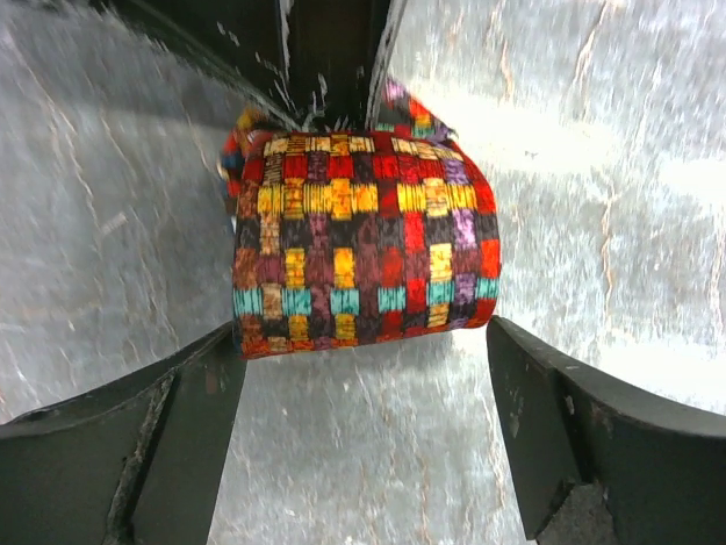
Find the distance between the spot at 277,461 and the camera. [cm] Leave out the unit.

18.1

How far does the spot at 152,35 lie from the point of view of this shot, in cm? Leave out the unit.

9.4

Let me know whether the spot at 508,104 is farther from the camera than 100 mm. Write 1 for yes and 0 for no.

1

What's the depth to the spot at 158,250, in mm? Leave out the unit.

161

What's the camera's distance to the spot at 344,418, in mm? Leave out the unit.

180

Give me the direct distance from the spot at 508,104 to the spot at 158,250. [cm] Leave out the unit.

13.4

